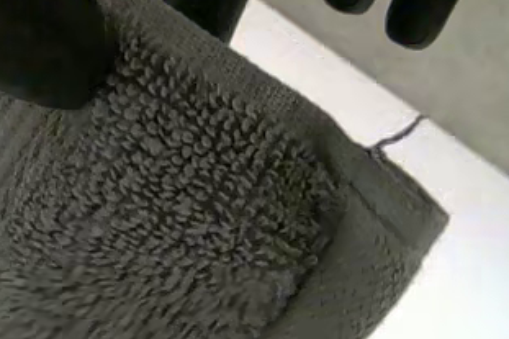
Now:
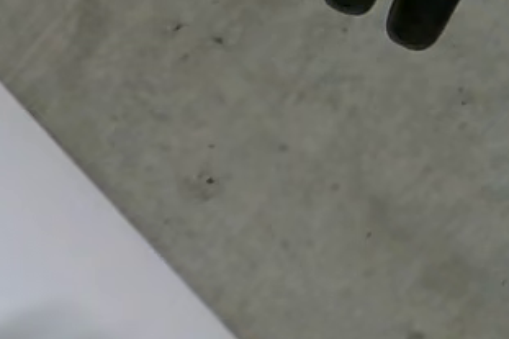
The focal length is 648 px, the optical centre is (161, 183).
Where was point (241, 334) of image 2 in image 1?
[456, 133]
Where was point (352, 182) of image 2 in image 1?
out of view
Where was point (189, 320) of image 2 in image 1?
[410, 128]
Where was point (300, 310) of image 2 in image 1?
[505, 104]
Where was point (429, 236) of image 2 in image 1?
out of view
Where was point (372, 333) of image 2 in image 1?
out of view
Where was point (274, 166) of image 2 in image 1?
out of view
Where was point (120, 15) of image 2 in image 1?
out of view
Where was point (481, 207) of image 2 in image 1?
out of view
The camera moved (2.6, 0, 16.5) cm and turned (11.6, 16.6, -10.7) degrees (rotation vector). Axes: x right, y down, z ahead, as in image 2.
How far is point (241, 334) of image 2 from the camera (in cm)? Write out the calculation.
Same point in image 1: (456, 133)
Lens distortion: small
Corrected for the turn = (456, 133) rotated by (-11.6, -16.6, 10.7) degrees = (245, 299)
Disparity in y = 299 - 334 = -35 px
Pixels from centre = 299 - 183 = 116 px
Depth = (focal length · move down - pixels from centre · move ahead) / disparity = (648 · 0 - 116 · 16.5) / (-35) = (0 - 1914) / (-35) = -1914 / (-35) = 54.7 cm
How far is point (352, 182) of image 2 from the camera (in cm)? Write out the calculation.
Same point in image 1: out of view, so can't triangulate
Depth ≈ 50.4 cm
